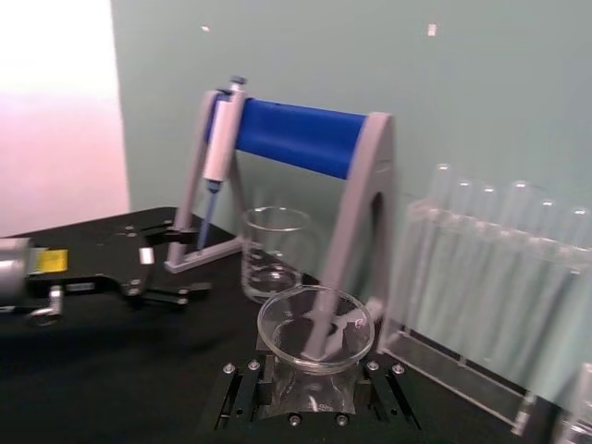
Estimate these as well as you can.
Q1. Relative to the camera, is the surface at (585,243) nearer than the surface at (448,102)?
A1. yes

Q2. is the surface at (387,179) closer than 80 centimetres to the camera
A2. yes

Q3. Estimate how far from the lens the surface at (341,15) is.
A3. approx. 46.1 centimetres

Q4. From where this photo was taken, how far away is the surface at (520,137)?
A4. approx. 35.3 centimetres

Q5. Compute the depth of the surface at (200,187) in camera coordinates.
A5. approx. 54.1 centimetres

